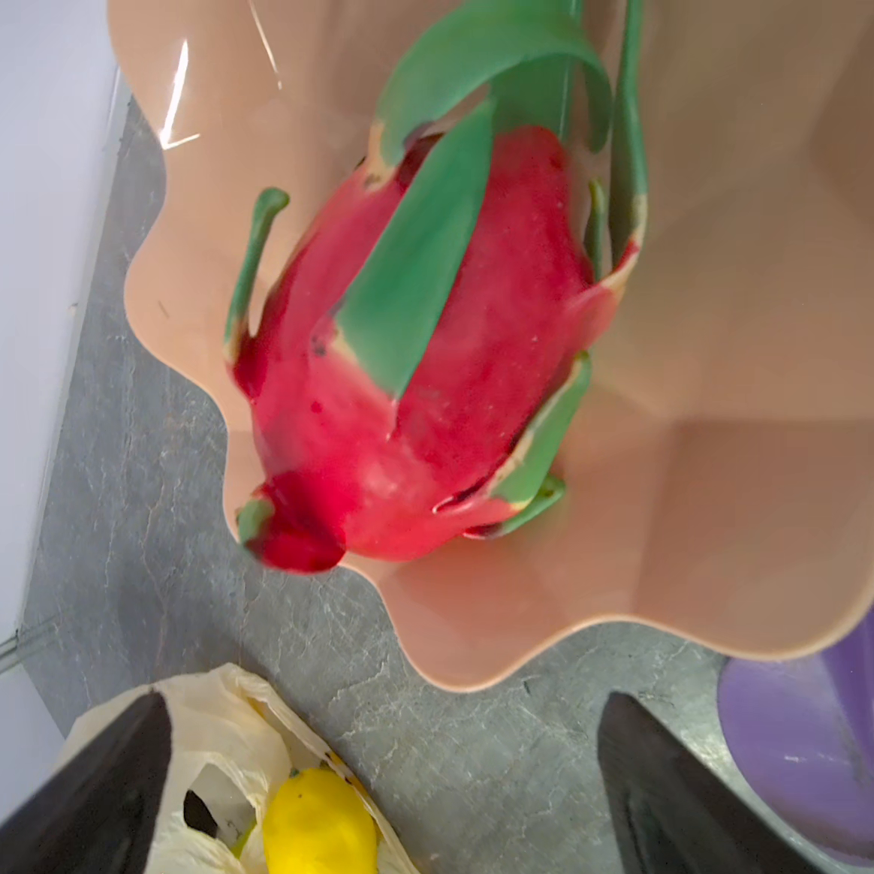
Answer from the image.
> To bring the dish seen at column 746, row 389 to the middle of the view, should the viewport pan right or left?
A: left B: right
B
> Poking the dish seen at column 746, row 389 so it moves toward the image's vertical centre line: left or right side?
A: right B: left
A
